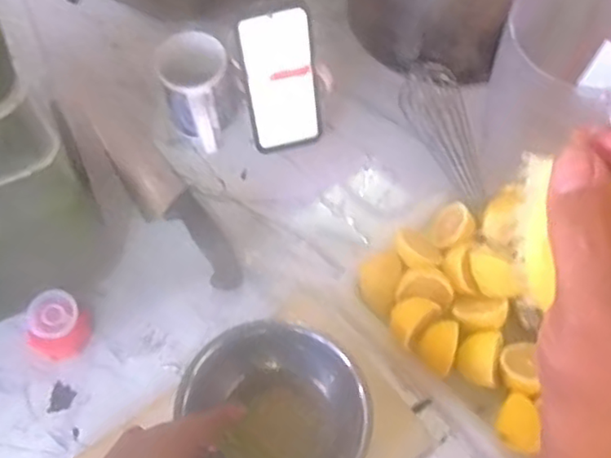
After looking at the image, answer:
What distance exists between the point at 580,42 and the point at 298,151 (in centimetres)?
31.6

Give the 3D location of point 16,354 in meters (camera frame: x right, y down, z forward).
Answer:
(-0.304, 0.133, 0.666)

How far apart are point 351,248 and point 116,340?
0.271m

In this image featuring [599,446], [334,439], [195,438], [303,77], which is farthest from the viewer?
[303,77]

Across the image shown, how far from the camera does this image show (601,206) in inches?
8.31

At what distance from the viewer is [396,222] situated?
725 mm

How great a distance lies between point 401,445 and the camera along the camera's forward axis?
0.616 metres

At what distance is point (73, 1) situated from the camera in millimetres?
912

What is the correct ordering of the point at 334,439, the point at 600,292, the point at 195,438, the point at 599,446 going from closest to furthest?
the point at 600,292
the point at 599,446
the point at 195,438
the point at 334,439

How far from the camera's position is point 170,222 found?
734 mm

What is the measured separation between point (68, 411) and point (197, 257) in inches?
8.23

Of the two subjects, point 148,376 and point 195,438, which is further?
point 148,376

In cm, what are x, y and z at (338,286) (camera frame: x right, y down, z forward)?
(3.5, 6.2, 68.8)

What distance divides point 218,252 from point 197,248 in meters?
0.025

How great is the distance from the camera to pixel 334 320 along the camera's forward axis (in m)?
0.676

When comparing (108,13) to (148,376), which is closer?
(148,376)

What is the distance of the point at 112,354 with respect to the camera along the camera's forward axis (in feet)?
2.188

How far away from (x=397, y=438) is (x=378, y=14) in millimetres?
490

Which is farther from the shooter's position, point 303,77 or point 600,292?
point 303,77

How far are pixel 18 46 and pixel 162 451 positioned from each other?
0.315 metres

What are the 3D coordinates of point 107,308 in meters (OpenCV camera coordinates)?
(-0.213, 0.086, 0.686)

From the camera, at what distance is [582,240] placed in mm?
208

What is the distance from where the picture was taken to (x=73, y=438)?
63.6 centimetres
